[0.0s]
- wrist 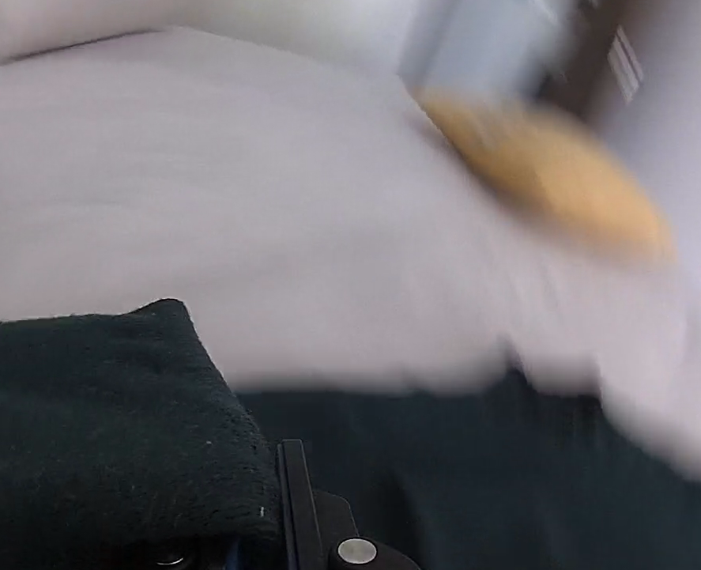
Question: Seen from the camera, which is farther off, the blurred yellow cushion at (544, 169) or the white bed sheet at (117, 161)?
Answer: blurred yellow cushion

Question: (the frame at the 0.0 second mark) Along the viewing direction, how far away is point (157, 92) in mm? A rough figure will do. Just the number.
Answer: 617

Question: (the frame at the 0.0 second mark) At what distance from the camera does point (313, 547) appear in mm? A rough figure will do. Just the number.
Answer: 81

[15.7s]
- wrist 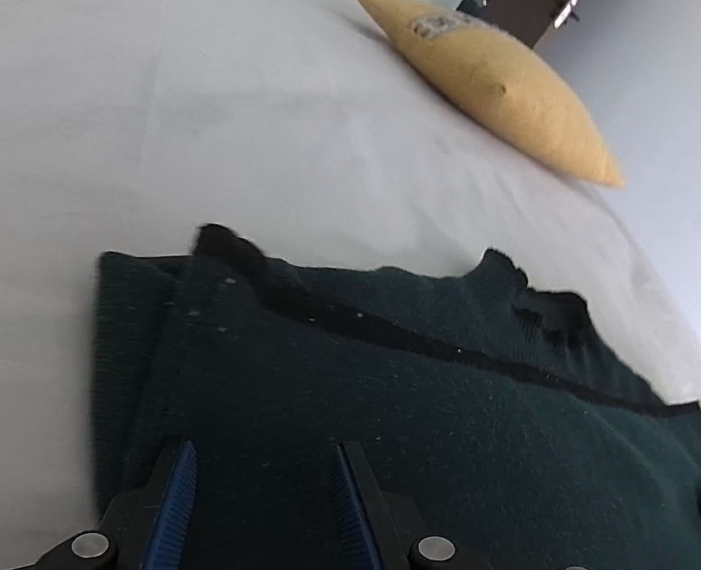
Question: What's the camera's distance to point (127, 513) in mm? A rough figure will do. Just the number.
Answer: 77

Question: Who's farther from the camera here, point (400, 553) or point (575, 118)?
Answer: point (575, 118)

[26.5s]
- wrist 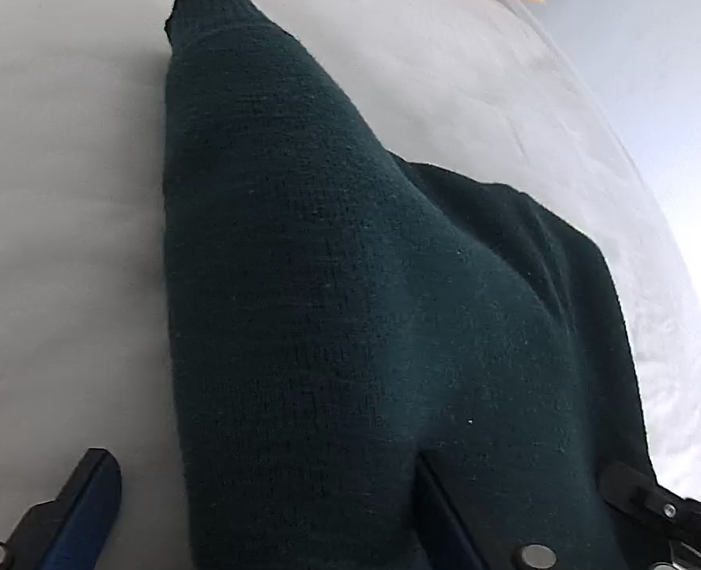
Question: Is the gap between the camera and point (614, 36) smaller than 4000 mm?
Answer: yes

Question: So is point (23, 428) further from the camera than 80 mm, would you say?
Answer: yes

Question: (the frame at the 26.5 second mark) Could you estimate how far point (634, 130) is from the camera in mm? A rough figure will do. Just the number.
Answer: 1652

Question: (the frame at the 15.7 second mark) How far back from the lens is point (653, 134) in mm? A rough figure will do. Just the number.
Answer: 1768

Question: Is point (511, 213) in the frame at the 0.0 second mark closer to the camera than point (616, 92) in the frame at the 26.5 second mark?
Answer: yes

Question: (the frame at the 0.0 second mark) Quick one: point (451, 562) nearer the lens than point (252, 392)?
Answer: yes

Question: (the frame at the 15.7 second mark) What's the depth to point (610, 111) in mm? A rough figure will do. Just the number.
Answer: 1948

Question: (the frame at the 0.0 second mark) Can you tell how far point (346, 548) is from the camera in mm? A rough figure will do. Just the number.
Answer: 78

